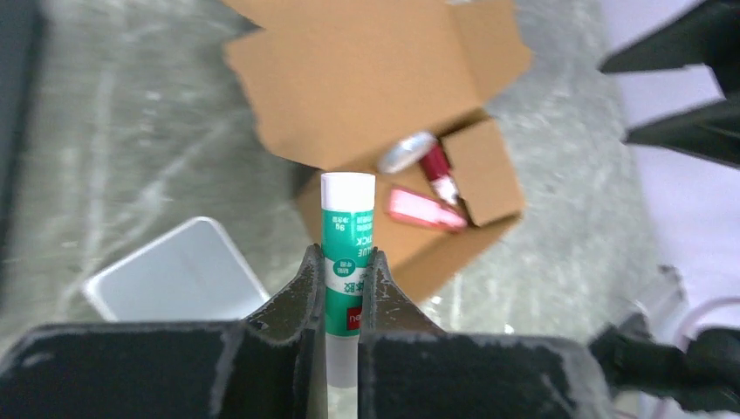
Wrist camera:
**Distance, point (586, 58) to point (293, 274)? I need it in inches. Return JSON.**
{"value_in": 22.5}

**Distance, point (457, 209) to point (451, 119)? I need it in inches. Return JSON.**
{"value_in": 3.4}

**Distance, point (435, 316) to point (195, 337)? I need it in inches. Return JSON.**
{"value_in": 12.4}

**what depth is point (451, 119) at
I need it in inches. Return JSON.**
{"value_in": 11.8}

**In this picture, how far from the camera is point (195, 337)? I need it in inches. Return JSON.**
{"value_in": 1.3}

**Let me know the depth of point (681, 316). I need it in inches. Return JSON.**
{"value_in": 25.8}

**closer one? point (586, 58) / point (435, 316)
Return JSON.**
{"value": "point (435, 316)"}

**Between point (293, 274) and point (457, 209), which is at greater depth? Return JSON.**
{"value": "point (457, 209)"}

